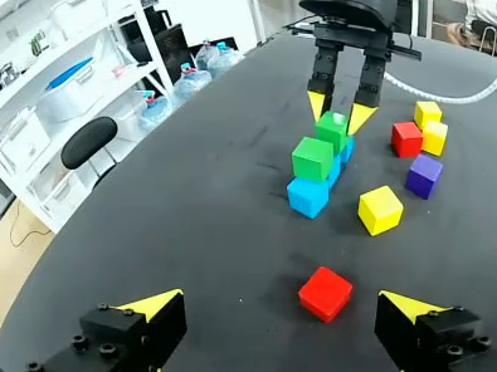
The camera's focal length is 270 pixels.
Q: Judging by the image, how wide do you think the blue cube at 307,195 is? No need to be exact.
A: It measures about 4 centimetres.
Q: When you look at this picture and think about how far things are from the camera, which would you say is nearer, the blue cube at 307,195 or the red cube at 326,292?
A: the red cube
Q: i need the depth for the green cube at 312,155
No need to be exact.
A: Approximately 24 centimetres.
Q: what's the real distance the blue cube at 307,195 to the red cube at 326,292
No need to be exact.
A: That's roughly 9 centimetres.
